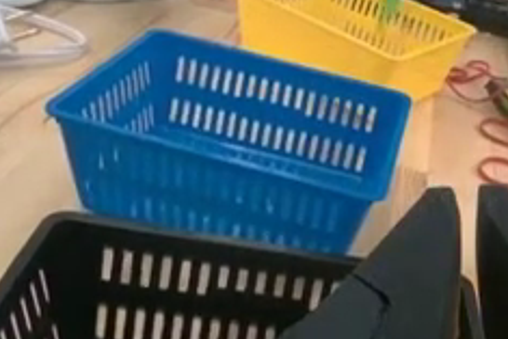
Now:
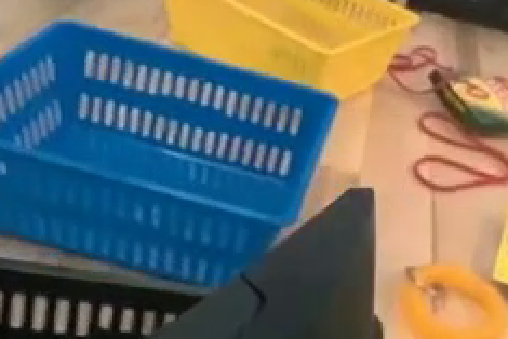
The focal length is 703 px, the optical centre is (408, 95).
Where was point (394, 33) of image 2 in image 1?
[453, 43]
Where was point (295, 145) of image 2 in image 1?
[370, 142]
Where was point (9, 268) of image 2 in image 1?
[140, 230]
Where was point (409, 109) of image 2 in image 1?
[469, 115]
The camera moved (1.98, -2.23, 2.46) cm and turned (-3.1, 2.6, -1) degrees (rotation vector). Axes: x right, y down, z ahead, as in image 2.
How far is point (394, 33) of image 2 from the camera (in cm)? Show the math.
In image 1: (453, 43)
Lens distortion: small
Corrected for the turn = (453, 43) rotated by (3.1, -2.6, 1) degrees = (422, 5)
Disparity in x = 422 - 394 = 28 px
Pixels from centre = 422 - 408 = 14 px
Depth = (focal length · move right - pixels from centre · move ahead) / disparity = (703 · 1.98 - 14 · 2.46) / 28 = (1391.94 - 34.44) / 28 = 1357.5 / 28 = 48.5 cm
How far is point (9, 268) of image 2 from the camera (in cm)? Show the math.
In image 1: (140, 230)
Lens distortion: small
Corrected for the turn = (140, 230) rotated by (3.1, -2.6, 1) degrees = (103, 188)
Disparity in x = 103 - 9 = 94 px
Pixels from centre = 103 - 408 = -305 px
Depth = (focal length · move right - pixels from centre · move ahead) / disparity = (703 · 1.98 - (-305) · 2.46) / 94 = (1391.94 - (-750.3)) / 94 = 2142.24 / 94 = 22.8 cm
